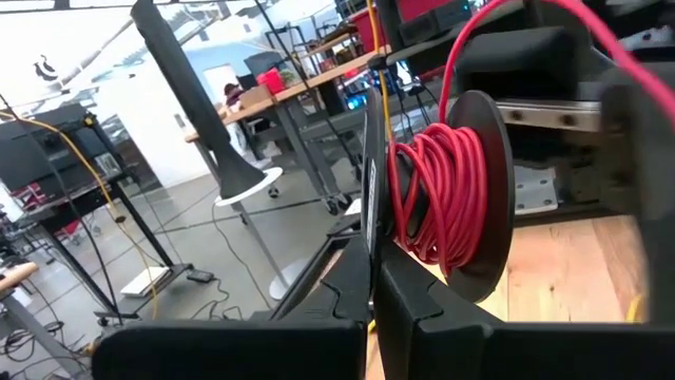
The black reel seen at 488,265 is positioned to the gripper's right.
